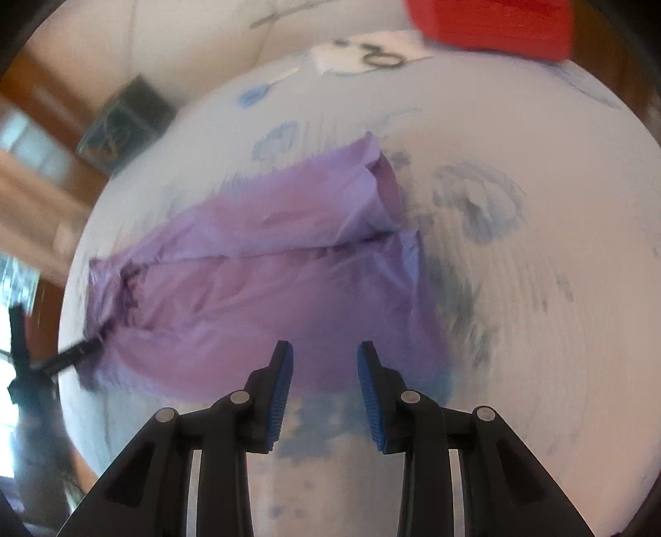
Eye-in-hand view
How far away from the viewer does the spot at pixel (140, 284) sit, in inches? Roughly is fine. 10
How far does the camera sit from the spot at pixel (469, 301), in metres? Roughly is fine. 0.14
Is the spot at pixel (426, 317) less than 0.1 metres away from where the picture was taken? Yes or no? no
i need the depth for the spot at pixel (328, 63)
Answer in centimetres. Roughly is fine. 30
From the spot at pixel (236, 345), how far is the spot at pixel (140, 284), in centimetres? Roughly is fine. 18
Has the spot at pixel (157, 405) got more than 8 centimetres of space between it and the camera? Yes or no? yes
